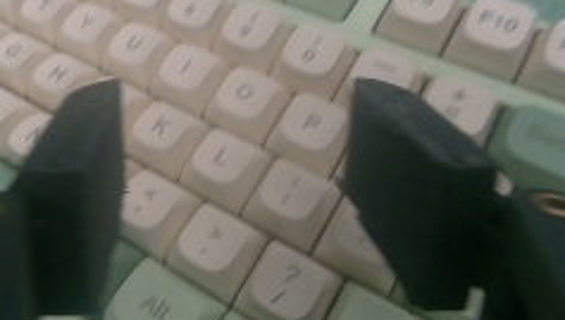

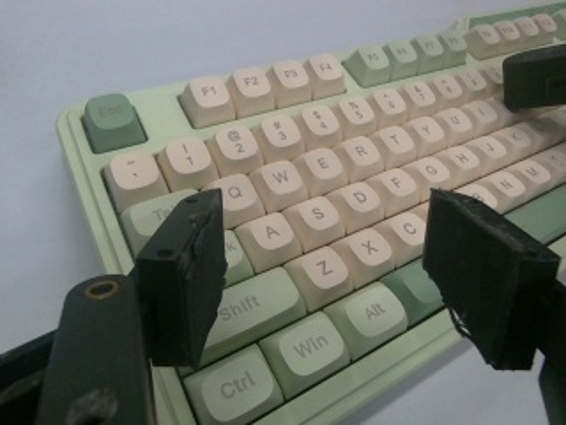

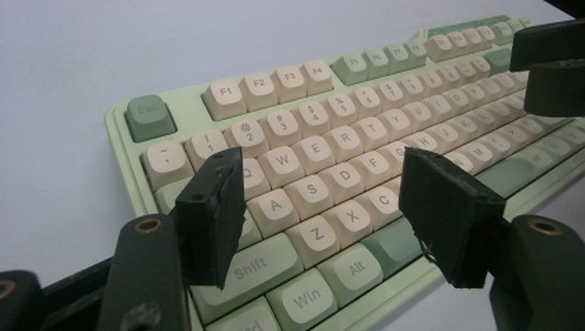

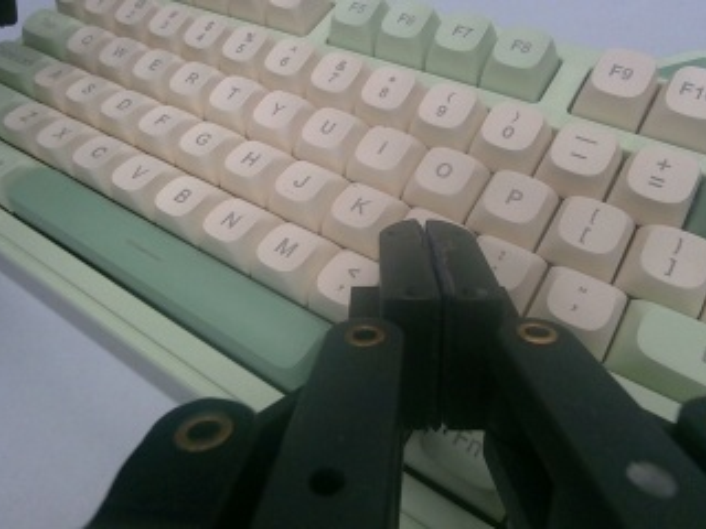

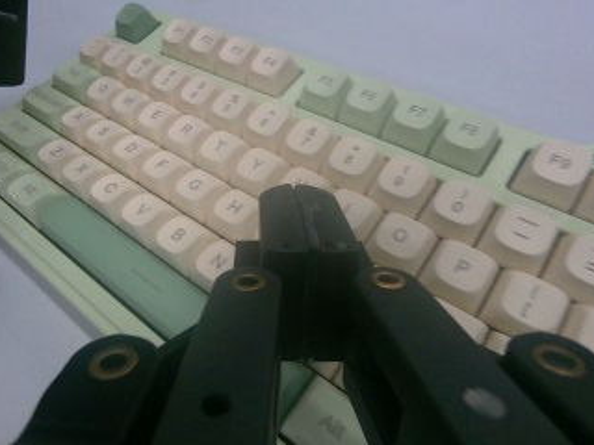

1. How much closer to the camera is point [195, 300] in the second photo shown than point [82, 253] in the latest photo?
6.4 cm
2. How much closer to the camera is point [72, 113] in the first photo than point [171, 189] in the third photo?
3.4 cm
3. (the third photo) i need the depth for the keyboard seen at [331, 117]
16.2 cm
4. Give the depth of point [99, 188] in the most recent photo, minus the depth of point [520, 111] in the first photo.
2.1 cm
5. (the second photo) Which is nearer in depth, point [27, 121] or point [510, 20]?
Point [27, 121]
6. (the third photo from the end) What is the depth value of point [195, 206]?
6.8 cm
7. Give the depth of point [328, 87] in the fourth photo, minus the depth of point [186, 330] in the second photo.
7.6 cm
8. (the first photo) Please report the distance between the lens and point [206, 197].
12.6 cm
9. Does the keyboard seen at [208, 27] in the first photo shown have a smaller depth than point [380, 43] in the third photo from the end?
Yes
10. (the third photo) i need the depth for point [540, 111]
13.6 cm
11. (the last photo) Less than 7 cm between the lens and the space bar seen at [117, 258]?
No
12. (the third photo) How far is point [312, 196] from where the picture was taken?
13.1 cm
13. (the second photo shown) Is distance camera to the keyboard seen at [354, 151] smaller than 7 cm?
No
